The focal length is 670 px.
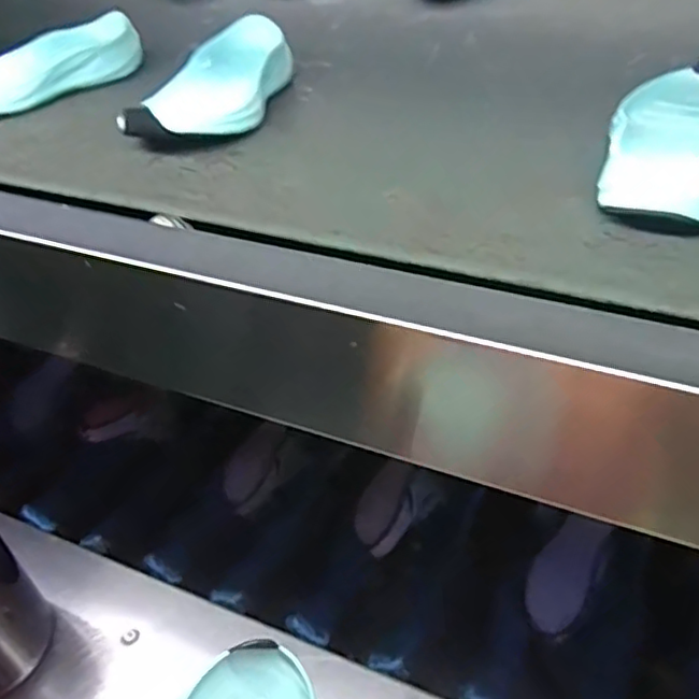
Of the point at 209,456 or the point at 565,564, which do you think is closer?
the point at 565,564

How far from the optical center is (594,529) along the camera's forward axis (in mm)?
691

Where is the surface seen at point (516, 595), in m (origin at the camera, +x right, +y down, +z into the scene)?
(0.177, 0.260, 0.684)

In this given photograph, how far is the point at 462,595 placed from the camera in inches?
27.88

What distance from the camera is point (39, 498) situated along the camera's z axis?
2.956 feet

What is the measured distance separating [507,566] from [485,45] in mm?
517

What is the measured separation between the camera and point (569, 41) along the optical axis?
0.634 metres

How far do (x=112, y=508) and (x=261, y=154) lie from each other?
1.839ft

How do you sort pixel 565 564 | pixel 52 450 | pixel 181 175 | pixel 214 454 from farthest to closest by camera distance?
1. pixel 52 450
2. pixel 214 454
3. pixel 565 564
4. pixel 181 175

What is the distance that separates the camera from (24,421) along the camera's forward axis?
3.124 ft

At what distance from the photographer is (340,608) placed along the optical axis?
740 millimetres

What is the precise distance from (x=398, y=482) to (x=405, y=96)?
41.9cm

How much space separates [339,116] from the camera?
0.543m

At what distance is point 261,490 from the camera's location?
0.802 m

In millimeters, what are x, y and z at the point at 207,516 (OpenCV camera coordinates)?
(-172, 203, 801)

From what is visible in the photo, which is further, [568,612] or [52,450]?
[52,450]

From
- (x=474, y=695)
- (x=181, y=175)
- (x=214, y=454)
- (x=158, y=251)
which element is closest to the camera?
(x=158, y=251)

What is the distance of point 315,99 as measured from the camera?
0.569m

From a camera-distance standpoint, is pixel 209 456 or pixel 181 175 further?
pixel 209 456

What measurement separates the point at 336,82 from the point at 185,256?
1.003ft

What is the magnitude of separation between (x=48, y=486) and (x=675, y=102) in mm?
850

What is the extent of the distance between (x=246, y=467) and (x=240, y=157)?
0.434 m

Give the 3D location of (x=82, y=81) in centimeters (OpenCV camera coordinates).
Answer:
(-23.3, -23.2, 61.4)
